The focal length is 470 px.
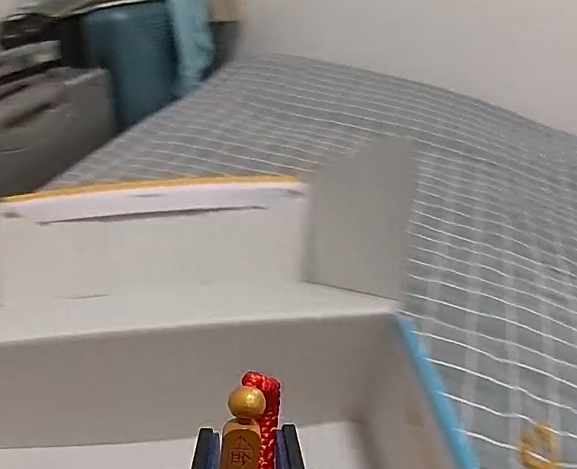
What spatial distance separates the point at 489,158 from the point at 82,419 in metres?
0.899

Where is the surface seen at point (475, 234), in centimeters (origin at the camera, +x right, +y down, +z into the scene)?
(28.3, -1.0, 67.5)

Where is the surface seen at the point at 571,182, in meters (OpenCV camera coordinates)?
(0.614, -0.144, 0.893)

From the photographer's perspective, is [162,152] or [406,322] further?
[162,152]

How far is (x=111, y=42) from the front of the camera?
0.873 meters

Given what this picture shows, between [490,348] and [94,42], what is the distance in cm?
91.0

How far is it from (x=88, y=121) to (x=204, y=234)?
520mm

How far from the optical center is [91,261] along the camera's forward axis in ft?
1.516

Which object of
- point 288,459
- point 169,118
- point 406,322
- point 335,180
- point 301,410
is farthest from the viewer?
point 169,118

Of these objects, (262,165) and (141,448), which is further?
(262,165)

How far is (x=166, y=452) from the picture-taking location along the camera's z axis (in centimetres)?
31.3

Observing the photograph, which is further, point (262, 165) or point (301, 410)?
point (262, 165)

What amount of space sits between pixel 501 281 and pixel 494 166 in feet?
1.346

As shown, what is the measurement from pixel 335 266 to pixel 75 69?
0.715m

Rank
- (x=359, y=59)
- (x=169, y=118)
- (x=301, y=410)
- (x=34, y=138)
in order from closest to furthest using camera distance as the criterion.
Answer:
1. (x=301, y=410)
2. (x=34, y=138)
3. (x=169, y=118)
4. (x=359, y=59)

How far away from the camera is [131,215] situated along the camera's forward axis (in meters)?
0.475

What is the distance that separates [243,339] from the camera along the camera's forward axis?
0.280m

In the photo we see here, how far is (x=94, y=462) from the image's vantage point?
29.6 cm

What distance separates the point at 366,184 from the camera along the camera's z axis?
366mm

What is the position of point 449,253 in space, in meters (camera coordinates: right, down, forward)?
(0.219, 0.019, 0.616)

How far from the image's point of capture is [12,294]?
1.432ft

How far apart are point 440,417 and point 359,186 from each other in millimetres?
202

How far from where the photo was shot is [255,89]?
3.579 feet
